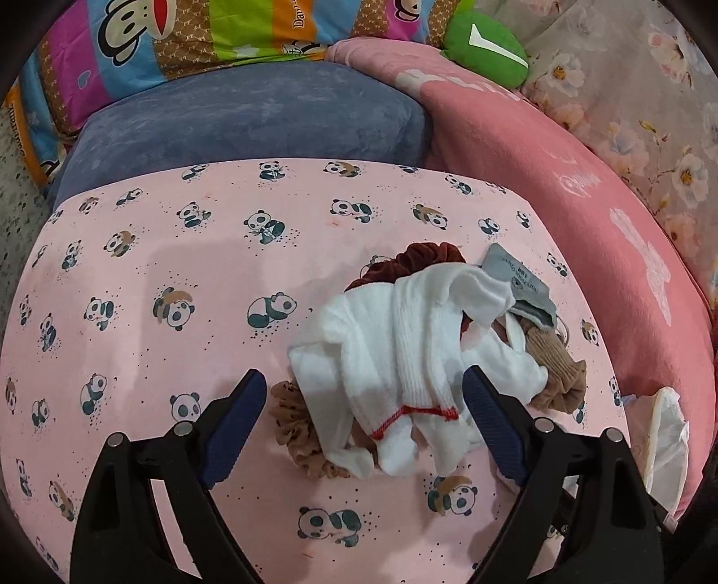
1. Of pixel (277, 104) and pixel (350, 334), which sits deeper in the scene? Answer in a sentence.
Between pixel (277, 104) and pixel (350, 334), the greater distance from the camera belongs to pixel (277, 104).
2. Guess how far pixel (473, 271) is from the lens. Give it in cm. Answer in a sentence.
Looking through the camera, pixel (473, 271) is about 10.4 centimeters away.
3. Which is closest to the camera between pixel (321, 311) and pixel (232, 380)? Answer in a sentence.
When pixel (321, 311) and pixel (232, 380) are compared by distance to the camera, the closer is pixel (321, 311).
